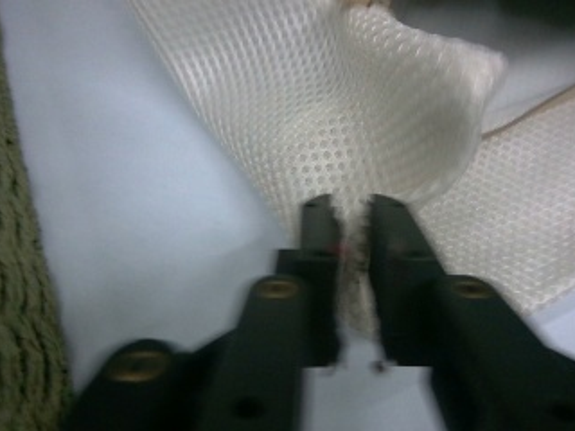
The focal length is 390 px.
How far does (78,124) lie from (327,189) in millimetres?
132

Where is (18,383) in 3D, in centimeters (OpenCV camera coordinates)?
(-8.7, 5.5, 13.2)

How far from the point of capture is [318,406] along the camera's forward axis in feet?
0.433

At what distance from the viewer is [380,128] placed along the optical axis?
0.135 metres

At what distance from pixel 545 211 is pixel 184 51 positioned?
0.153 m

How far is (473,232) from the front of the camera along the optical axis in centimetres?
13.6

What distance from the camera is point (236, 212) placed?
0.164m

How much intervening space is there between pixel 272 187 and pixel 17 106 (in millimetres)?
143

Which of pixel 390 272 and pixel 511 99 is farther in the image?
pixel 511 99

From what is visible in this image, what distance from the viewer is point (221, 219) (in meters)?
0.164

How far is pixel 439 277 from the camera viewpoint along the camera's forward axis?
72mm

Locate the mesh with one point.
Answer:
(356, 115)

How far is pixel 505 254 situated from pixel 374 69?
79mm

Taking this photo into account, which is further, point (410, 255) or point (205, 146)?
point (205, 146)

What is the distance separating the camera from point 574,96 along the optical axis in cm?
16.3

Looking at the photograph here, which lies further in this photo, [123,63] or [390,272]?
[123,63]

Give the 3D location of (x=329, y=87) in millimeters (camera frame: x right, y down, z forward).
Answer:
(17, -51, 154)

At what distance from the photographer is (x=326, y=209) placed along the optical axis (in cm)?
10.2
